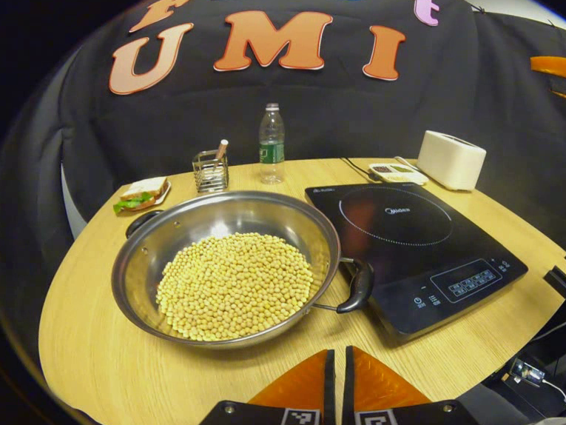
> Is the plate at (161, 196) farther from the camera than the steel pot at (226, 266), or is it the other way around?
plate
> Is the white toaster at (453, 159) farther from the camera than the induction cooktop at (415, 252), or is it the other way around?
white toaster
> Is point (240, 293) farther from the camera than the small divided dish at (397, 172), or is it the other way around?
small divided dish at (397, 172)
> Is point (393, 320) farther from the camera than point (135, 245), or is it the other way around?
point (135, 245)
